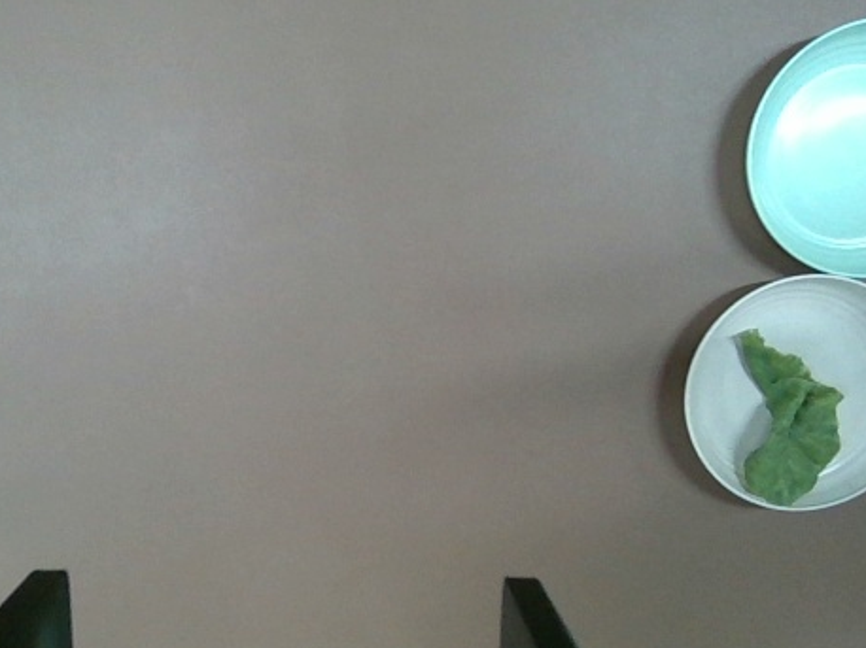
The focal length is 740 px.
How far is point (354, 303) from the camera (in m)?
0.615
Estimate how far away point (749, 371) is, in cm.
61.1
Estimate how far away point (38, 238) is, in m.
0.613
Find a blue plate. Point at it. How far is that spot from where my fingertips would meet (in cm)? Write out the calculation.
Where the fingertips would meet: pixel (287, 613), depth ~ 16.4 cm
Blue plate: pixel (842, 129), depth ~ 58.3 cm
Ahead = object depth - fingertip depth = 58.3 - 16.4 = 41.9 cm
Right of the fingertips ~ 41.9 cm
Down from the fingertips ~ -22.9 cm
Total distance = sqrt(ahead**2 + right**2 + down**2) = sqrt(41.9**2 + 41.9**2 + (-22.9)**2) = 63.5 cm
